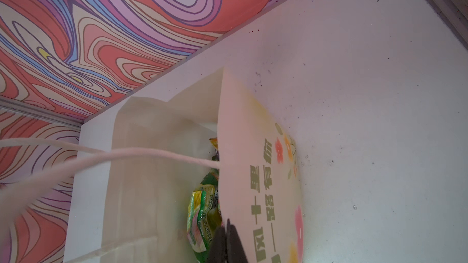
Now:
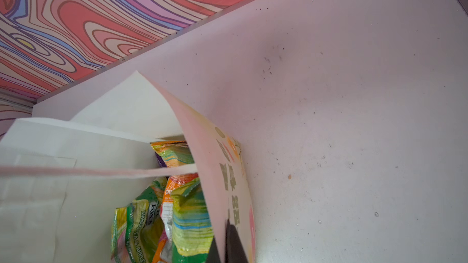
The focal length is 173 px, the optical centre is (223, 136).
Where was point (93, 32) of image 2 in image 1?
[123, 65]
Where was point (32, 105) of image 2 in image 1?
[80, 125]
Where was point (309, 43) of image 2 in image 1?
[294, 56]
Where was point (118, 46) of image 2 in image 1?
[142, 73]
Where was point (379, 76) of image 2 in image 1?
[357, 79]
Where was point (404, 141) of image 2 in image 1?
[380, 138]
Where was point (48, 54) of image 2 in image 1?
[91, 85]
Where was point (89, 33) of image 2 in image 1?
[119, 66]
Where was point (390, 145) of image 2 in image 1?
[367, 143]
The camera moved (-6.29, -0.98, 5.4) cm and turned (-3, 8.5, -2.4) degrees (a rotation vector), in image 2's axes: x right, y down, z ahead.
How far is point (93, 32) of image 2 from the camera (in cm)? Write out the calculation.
Match in image 1: (123, 65)
Lens distortion: small, but non-square pixels can throw off triangulation
Depth ≈ 45.7 cm
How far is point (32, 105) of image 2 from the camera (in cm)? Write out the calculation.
Match in image 1: (80, 125)
Lens distortion: small
With the camera's turn undone = (80, 125) rotated by (3, -8.5, 2.4) degrees = (30, 106)
Shift in x = 30 − 32 = -2 px, too small to triangulate
Depth ≈ 64.5 cm
